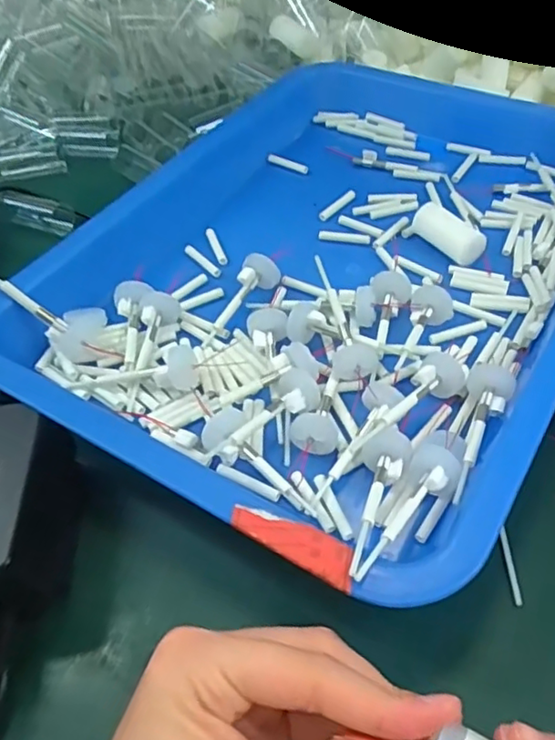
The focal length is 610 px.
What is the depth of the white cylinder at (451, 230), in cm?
34.8
